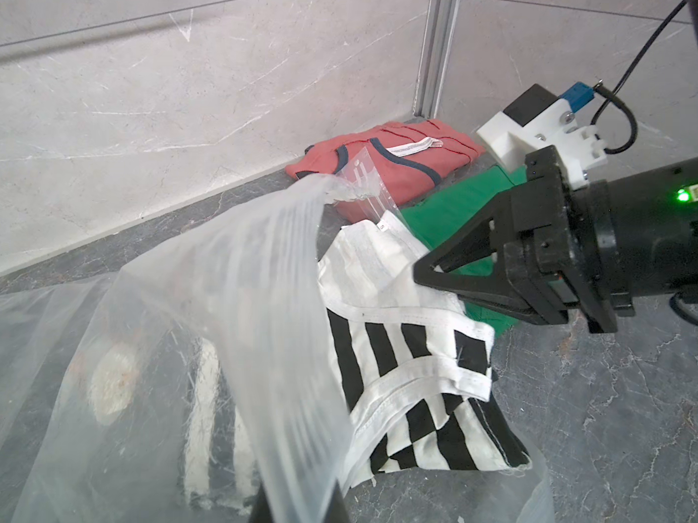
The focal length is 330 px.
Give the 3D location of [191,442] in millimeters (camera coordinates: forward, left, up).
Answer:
(259, 131, -140)

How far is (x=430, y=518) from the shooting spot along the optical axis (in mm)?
248

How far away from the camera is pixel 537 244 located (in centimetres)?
17.8

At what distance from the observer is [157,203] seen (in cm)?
48.8

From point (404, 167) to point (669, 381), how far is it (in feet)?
1.175

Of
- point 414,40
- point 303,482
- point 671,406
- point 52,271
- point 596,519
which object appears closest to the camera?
point 303,482

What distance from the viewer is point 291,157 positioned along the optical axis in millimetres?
608

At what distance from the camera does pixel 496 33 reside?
0.595 meters

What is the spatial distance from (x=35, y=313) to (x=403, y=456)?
41.8cm

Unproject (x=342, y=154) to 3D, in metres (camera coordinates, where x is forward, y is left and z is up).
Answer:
(0.553, 0.015, 0.165)

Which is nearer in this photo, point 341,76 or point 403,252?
point 403,252

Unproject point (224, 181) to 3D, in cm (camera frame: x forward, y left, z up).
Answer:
(54.3, 21.4, 12.9)

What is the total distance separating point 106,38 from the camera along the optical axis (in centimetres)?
34.9

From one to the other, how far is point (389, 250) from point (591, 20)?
486 millimetres

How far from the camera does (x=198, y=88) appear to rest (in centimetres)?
44.5

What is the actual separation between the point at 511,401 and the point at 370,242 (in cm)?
17.8

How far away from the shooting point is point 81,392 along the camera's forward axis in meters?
0.279

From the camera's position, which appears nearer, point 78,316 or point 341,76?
point 78,316

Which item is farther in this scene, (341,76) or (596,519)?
(341,76)

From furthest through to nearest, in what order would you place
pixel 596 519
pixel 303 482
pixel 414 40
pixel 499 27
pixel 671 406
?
pixel 414 40
pixel 499 27
pixel 671 406
pixel 596 519
pixel 303 482

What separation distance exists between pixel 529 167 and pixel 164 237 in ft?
1.380

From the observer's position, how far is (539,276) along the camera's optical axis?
0.584ft

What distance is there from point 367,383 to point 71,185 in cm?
45.7
